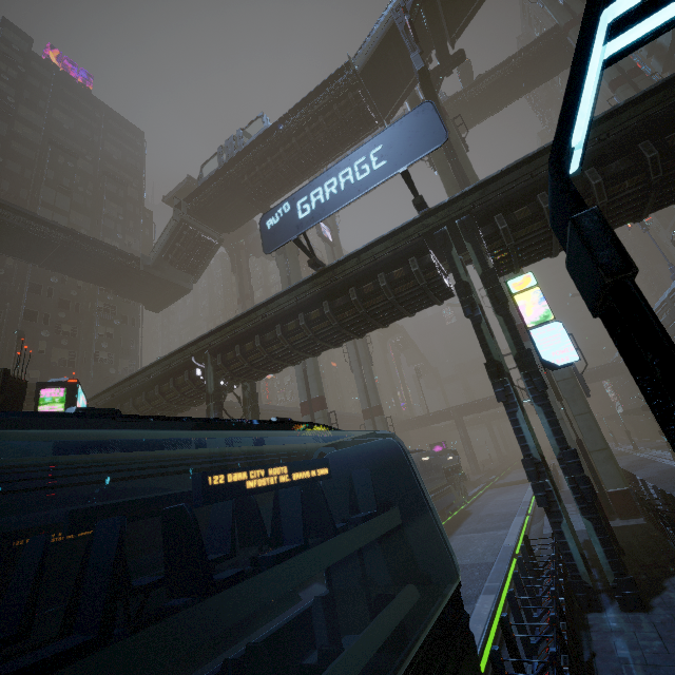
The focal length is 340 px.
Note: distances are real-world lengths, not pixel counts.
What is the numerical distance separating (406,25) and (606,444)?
26.7 m

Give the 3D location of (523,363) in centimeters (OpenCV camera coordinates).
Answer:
(570, 79, 1034)

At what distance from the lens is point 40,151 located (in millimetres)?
39719

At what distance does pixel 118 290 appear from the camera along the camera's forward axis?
34.9 meters

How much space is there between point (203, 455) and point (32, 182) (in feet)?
117

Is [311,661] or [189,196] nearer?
[311,661]

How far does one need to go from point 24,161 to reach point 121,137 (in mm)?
17507

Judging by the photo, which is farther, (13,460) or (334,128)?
(334,128)

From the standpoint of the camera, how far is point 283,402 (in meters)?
66.1

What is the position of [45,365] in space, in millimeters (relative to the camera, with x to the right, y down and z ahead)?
(-26934, 2581, 31172)

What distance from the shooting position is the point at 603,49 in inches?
53.7

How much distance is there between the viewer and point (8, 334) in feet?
99.5

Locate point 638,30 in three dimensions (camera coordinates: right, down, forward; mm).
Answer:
(1175, -1200, 1317)

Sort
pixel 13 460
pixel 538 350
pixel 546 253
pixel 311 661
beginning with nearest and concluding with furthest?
pixel 311 661 < pixel 538 350 < pixel 546 253 < pixel 13 460

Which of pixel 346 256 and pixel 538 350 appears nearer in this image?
pixel 538 350

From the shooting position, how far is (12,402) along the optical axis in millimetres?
10680

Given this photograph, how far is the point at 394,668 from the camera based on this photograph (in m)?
3.76

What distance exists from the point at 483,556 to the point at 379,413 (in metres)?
16.8

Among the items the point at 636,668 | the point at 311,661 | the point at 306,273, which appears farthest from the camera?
the point at 306,273

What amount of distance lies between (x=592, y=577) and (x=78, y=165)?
6035 cm

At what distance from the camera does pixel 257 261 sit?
253 ft

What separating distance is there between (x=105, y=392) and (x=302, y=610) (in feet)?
68.5

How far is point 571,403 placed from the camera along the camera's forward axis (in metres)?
17.3
